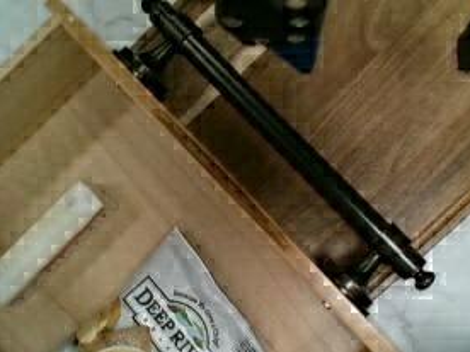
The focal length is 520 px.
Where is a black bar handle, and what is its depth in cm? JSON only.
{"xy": [290, 148], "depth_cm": 38.4}
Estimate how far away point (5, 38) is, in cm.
49.2
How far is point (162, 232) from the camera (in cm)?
44.6
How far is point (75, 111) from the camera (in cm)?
46.4
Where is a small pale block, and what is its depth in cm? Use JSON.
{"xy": [43, 244], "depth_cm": 42.0}
